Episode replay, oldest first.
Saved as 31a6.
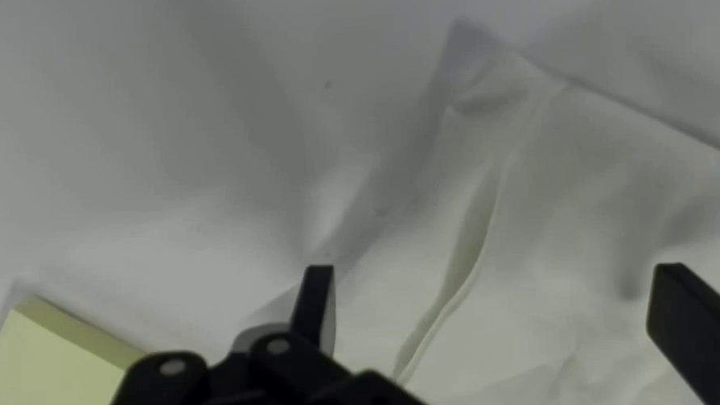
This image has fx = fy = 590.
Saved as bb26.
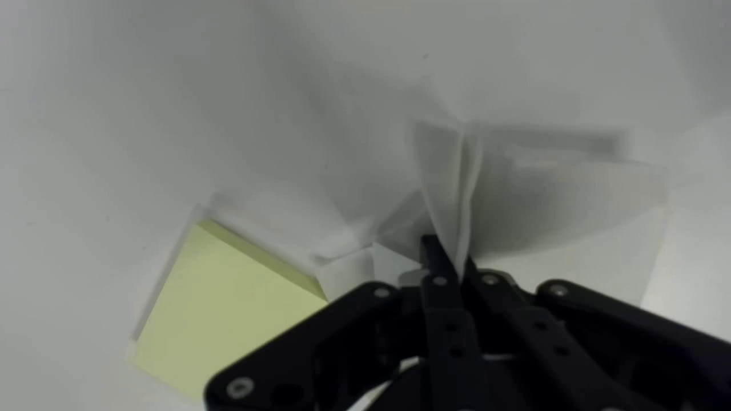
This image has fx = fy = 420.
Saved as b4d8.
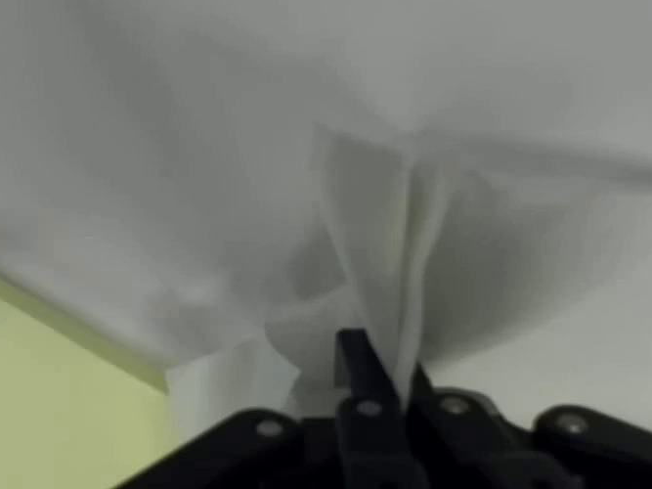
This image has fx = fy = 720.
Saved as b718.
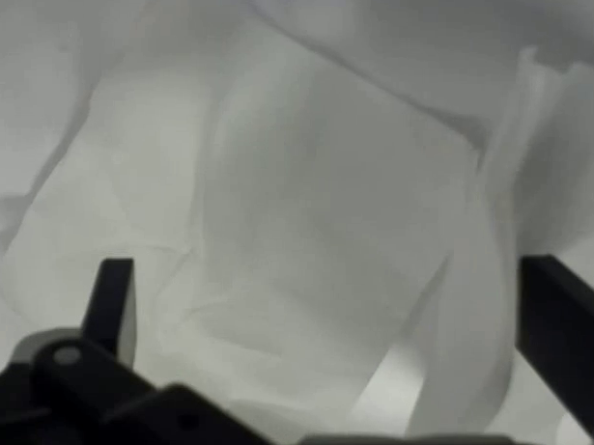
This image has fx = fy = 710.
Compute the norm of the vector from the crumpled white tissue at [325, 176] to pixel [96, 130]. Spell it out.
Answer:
Seven centimetres
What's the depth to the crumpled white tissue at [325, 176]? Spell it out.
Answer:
Twenty-two centimetres
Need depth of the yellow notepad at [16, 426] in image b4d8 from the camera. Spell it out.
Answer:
Eighteen centimetres
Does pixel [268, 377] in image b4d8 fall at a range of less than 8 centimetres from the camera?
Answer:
No
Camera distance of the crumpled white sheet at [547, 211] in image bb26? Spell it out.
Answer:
Sixteen centimetres
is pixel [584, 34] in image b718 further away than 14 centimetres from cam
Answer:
Yes
